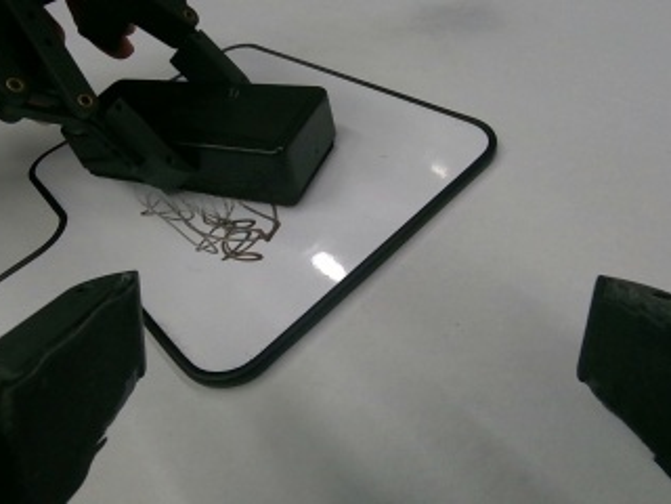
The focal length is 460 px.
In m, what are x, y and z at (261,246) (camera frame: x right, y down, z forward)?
(-0.030, -0.002, 0.179)

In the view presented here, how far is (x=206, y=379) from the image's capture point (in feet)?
0.479

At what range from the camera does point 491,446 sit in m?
0.123

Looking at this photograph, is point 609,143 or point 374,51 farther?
point 374,51

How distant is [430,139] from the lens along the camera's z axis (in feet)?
0.676

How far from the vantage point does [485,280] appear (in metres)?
0.157

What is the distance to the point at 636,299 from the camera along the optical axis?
0.077 m

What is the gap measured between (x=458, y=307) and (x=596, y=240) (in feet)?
0.180

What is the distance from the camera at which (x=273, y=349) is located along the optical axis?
149 mm

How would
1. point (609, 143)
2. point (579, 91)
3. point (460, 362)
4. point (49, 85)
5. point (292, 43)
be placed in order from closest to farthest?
1. point (460, 362)
2. point (49, 85)
3. point (609, 143)
4. point (579, 91)
5. point (292, 43)

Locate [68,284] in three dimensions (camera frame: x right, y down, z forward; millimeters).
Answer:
(-110, 13, 182)

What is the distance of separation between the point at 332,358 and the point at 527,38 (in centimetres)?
21.4

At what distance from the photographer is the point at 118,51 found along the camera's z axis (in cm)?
22.3

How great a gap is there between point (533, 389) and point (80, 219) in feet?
0.661

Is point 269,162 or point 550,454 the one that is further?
point 269,162

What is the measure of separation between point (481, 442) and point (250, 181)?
0.416 feet

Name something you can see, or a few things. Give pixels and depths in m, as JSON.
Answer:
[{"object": "eraser", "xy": [229, 131], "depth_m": 0.186}, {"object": "brown scribble", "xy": [210, 223], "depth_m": 0.193}]

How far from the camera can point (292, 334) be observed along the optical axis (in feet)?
0.498
